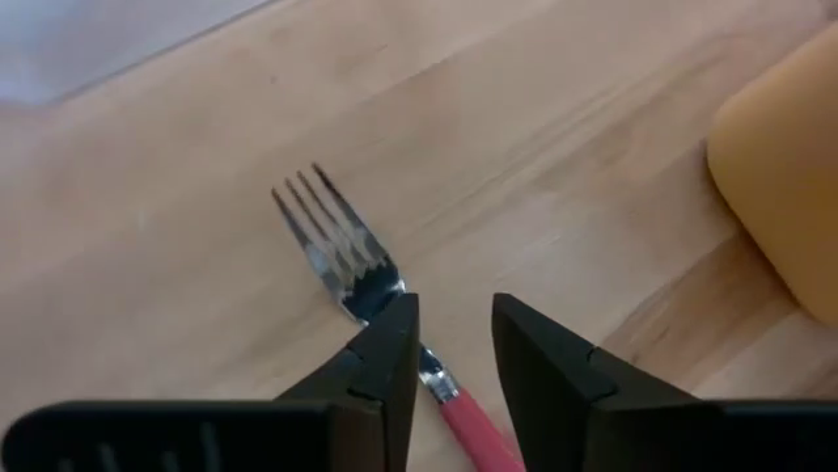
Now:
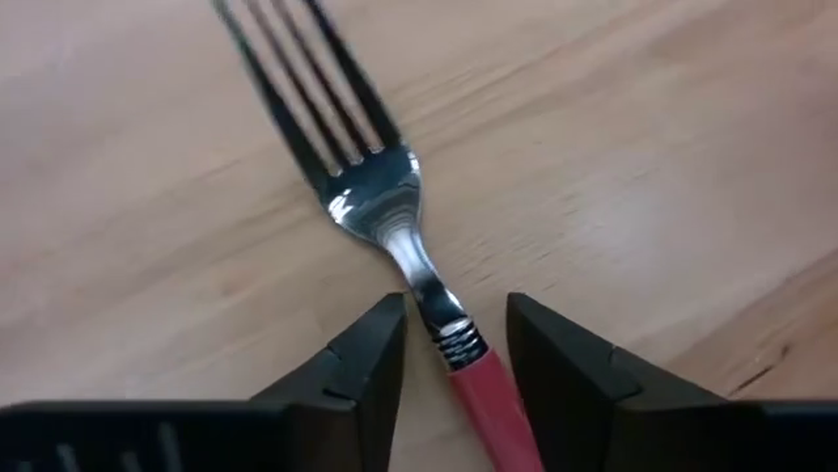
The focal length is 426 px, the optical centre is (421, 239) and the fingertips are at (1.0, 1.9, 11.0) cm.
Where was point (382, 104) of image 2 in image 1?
[372, 235]
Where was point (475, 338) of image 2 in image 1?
[453, 382]
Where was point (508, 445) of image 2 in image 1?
[487, 454]
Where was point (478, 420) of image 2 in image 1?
[462, 437]
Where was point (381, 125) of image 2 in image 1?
[373, 249]
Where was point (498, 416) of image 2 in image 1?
[476, 435]
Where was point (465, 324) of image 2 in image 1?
[444, 372]
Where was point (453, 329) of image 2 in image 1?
[437, 376]
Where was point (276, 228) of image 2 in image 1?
[307, 328]
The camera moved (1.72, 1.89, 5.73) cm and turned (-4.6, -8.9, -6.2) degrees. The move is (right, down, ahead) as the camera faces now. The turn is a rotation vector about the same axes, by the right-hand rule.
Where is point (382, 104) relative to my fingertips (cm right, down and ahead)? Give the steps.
Match in image 1: (372, 235)
Lens distortion: small
Without the rotation = (372, 235) rotated by (4.6, 8.9, 6.2) degrees = (441, 199)
Shift in y = 199 - 104 = 95 px
Pixels from centre = 199 - 239 = -40 px
Depth = (focal length * move down - pixels from centre * move ahead) / shift = (426 * 1.89 - (-40) * 5.73) / 95 = (805.14 - (-229.2)) / 95 = 1034.34 / 95 = 10.9 cm
Right of the camera = (x - centre x) * depth / focal length = (382 - 421) * 10.9 / 426 = -1.0 cm
Down from the camera = (y - centre y) * depth / focal length = (104 - 239) * 10.9 / 426 = -3.5 cm
From the fingertips = (right, down, depth) - fingertips = (-1.0, -3.5, 10.9) - (1.0, 1.9, 11.0) = (-2.0, -5.4, -0.1) cm
If I closed now, would that point be between the fingertips? no
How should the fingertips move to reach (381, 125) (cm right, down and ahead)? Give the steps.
Match in image 1: (373, 249)
Lens distortion: small
Without the rotation = (373, 249) rotated by (4.6, 8.9, 6.2) degrees = (440, 213)
Shift in y = 213 - 125 = 88 px
Pixels from centre = 213 - 239 = -26 px
Depth = (focal length * move down - pixels from centre * move ahead) / shift = (426 * 1.89 - (-26) * 5.73) / 88 = (805.14 - (-148.98)) / 88 = 954.12 / 88 = 10.8 cm
Right of the camera = (x - centre x) * depth / focal length = (381 - 421) * 10.8 / 426 = -1.0 cm
Down from the camera = (y - centre y) * depth / focal length = (125 - 239) * 10.8 / 426 = -2.9 cm
From the fingertips = (right, down, depth) - fingertips = (-1.0, -2.9, 10.8) - (1.0, 1.9, 11.0) = (-2.0, -4.8, -0.2) cm
If I closed now, would that point be between the fingertips? no
